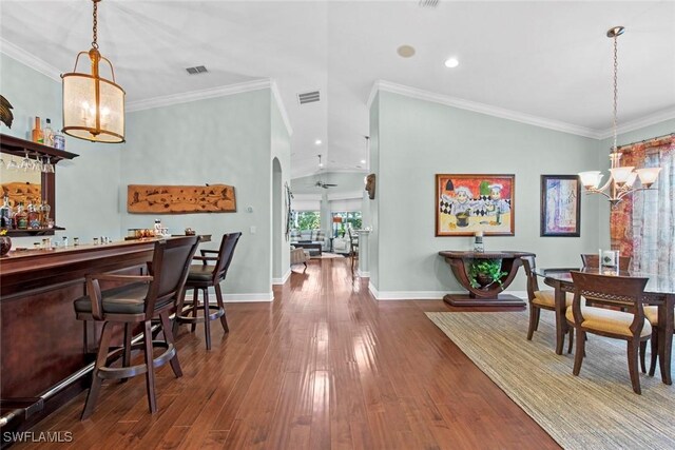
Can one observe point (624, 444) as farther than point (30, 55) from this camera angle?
No

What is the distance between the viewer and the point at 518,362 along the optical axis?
287 centimetres

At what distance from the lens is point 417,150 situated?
5.22 meters

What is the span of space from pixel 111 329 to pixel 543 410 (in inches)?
114

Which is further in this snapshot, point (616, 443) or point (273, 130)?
point (273, 130)

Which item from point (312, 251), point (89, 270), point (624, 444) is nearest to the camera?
point (624, 444)

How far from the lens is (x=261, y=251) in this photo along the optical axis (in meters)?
5.05

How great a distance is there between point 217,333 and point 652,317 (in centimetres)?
405

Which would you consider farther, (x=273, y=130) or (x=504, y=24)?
(x=273, y=130)

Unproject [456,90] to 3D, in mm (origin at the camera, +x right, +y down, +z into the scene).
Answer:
(1831, -2083, 4938)

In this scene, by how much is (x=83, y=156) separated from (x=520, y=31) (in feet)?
18.4

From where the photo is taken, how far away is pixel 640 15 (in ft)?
9.76

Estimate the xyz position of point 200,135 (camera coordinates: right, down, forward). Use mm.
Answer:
(-2159, -1417, 5059)

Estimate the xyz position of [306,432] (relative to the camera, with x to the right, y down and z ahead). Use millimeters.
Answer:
(-187, 1246, 1919)

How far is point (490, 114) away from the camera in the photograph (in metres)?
5.31

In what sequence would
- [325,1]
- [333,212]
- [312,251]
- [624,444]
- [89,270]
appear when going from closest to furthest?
1. [624,444]
2. [89,270]
3. [325,1]
4. [312,251]
5. [333,212]

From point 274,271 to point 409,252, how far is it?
2766 millimetres

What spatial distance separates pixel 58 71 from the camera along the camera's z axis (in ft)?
12.9

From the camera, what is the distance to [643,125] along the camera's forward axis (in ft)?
15.6

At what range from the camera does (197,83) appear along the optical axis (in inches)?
187

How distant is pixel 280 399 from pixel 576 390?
2187 mm

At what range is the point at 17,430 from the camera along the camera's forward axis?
1791 mm

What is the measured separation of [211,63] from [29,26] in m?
1.77
